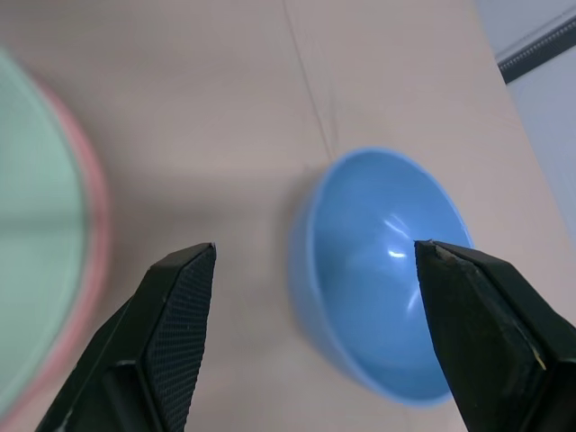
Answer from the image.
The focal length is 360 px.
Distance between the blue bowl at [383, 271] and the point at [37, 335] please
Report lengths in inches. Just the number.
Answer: 8.6
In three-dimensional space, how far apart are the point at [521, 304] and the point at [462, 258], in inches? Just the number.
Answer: 0.7
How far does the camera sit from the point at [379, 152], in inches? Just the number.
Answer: 9.5
